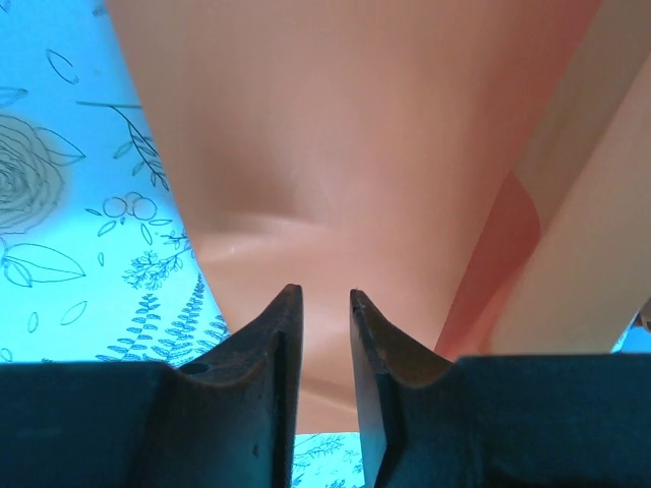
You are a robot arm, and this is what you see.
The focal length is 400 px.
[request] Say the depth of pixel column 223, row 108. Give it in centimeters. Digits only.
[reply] 16.0
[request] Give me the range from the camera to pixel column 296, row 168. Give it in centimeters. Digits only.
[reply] 18.8
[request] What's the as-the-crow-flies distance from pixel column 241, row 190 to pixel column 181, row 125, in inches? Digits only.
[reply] 1.5
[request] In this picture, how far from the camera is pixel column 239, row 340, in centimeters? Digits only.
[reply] 9.3
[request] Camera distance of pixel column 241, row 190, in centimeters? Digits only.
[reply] 17.7
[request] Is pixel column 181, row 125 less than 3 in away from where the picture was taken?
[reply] Nope
